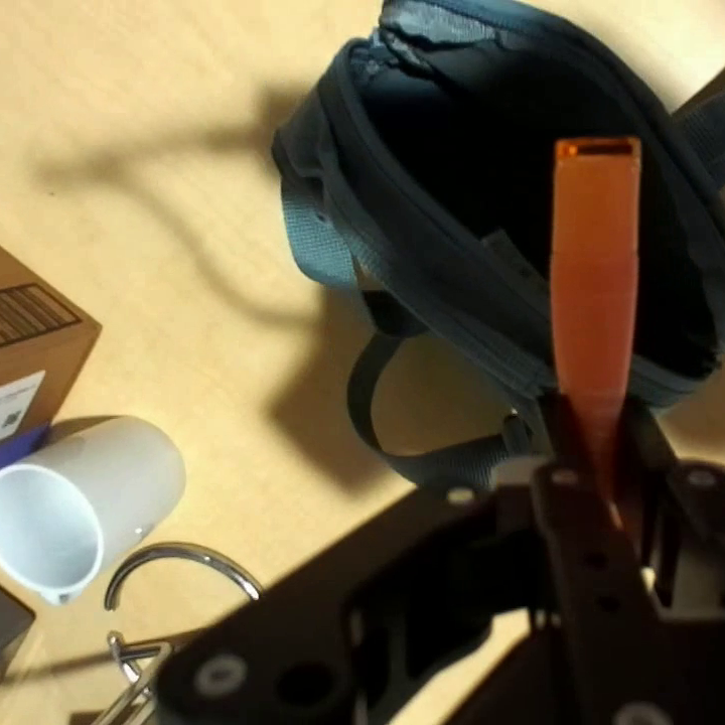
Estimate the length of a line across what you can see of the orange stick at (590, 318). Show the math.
Actual span ≈ 1.6 cm
Endpoints: (553, 318), (633, 320)
Apparent span = sqrt((633 - 553)^2 + (320 - 318)^2) = 80 px
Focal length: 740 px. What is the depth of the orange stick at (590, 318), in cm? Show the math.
Distance = focal length * actual span / apparent span = 740 * 1.6 / 80 = 14.8 cm
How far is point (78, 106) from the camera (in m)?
0.423
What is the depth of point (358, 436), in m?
0.436
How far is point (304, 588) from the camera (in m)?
0.098
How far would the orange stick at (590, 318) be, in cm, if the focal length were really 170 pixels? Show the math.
Distance = focal length * actual span / apparent span = 170 * 1.6 / 80 = 3.4 cm
